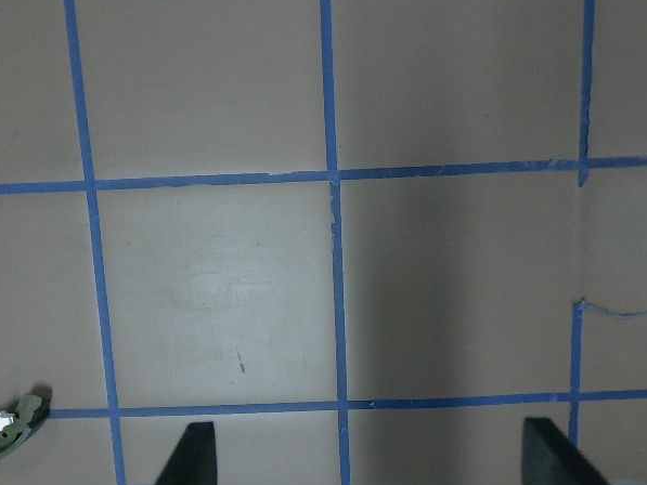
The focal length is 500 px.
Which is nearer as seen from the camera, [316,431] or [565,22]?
[565,22]

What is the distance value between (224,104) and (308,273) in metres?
0.183

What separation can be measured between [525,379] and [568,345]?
0.056 meters

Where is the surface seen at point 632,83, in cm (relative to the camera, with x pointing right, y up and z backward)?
(29.3, 15.1, -47.3)

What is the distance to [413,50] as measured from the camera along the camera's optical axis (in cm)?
47.2

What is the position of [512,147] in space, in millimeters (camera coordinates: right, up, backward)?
(182, 92, -483)

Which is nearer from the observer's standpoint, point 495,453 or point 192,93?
point 192,93

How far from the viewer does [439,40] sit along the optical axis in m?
0.470

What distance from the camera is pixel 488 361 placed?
51.6cm

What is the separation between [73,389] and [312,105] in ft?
1.264

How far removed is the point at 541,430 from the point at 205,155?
420mm

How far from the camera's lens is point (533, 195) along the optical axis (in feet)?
1.606

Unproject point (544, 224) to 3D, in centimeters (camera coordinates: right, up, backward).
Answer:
(21.9, 1.8, -49.4)

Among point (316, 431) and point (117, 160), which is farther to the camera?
point (316, 431)

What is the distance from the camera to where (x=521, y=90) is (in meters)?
0.476

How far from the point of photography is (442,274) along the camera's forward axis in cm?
50.3

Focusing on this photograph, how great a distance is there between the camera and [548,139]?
48.2 centimetres

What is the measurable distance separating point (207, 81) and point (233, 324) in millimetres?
241

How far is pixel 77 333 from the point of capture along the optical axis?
520mm

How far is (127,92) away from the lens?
483 millimetres

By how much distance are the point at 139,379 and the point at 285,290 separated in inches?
7.17
